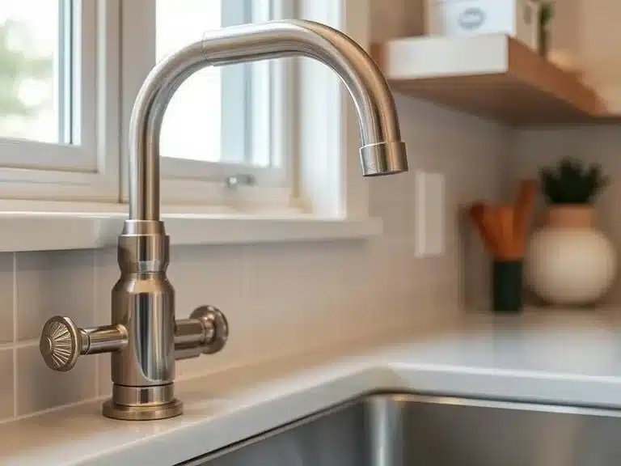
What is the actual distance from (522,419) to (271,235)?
35cm

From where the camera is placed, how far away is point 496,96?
5.24 ft

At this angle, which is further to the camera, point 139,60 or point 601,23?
point 601,23

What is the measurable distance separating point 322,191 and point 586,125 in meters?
0.89

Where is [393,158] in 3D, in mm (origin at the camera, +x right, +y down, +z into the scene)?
(61, -54, 678)

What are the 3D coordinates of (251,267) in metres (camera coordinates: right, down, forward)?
(-0.07, 0.04, 1.11)

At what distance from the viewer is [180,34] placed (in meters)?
1.19

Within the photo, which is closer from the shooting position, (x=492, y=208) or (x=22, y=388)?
(x=22, y=388)

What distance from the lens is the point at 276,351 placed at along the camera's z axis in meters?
1.17

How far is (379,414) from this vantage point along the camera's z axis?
1.05 meters

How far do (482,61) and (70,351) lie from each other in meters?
0.84

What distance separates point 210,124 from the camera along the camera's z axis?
1263 millimetres

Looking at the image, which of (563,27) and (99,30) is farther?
(563,27)

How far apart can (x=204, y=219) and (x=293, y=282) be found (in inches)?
10.5

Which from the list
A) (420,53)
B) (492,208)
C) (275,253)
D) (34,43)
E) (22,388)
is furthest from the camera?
(492,208)

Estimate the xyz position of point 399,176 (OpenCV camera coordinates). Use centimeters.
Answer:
(15, -9, 152)

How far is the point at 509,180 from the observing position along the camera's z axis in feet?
6.75

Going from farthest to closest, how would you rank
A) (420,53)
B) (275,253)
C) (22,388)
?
(420,53) → (275,253) → (22,388)

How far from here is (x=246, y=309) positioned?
1.11m

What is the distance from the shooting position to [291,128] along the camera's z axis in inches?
52.8

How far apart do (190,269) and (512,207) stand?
0.95 meters

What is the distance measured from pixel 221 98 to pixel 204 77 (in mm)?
50

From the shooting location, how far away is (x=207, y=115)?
1258 mm
